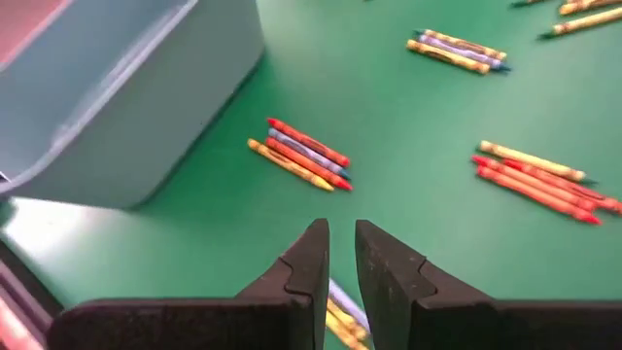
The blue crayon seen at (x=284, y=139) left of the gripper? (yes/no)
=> yes
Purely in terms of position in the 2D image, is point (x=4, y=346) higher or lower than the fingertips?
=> lower
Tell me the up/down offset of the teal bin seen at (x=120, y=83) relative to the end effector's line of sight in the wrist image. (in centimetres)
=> up 4.4 centimeters
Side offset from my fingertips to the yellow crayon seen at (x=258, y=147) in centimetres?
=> left 6.4 centimeters
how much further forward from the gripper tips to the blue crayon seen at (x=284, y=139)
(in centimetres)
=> about 19.6 centimeters
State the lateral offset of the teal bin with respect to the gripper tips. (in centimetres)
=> left 13.6 centimeters
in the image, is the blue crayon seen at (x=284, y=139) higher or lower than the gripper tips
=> higher
